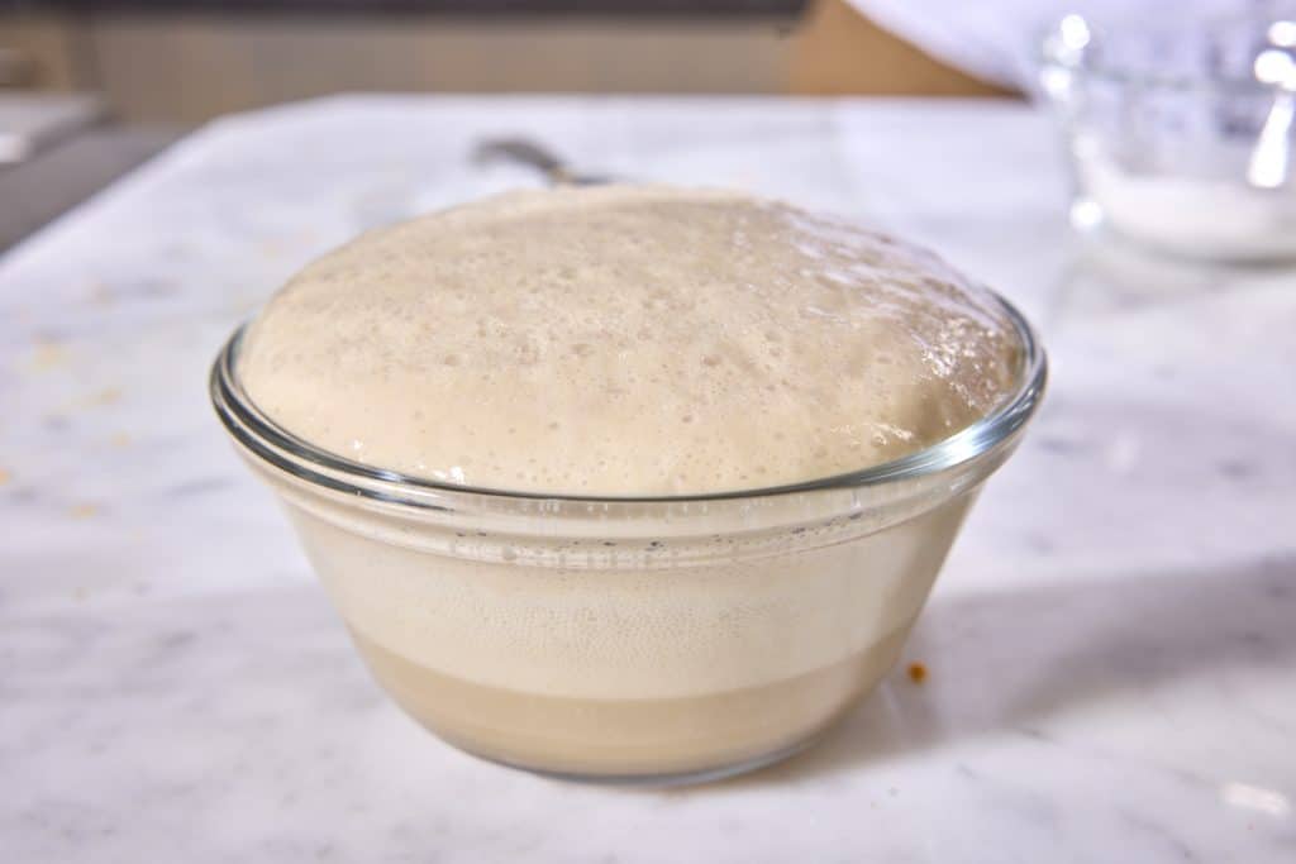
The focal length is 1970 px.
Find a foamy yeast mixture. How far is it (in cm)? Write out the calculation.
Pixel: (628, 347)
Opposite edges: (246, 347), (1016, 347)
Apparent size = 1016 - 246 = 770 px
Physical size: about 10.3 cm
Distance from the camera = focal length * physical size / apparent size = 1970 * 10.3 / 770 = 26.4 cm
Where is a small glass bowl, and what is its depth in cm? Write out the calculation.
Pixel: (632, 595)
Opposite edges: (333, 595), (929, 588)
Apparent size = sqrt((929 - 333)^2 + (595 - 588)^2) = 596 px
Physical size: about 7.7 cm
Distance from the camera = focal length * physical size / apparent size = 1970 * 7.7 / 596 = 25.5 cm
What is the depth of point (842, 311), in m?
0.269
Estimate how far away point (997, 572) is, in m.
0.343
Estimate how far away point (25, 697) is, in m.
0.303
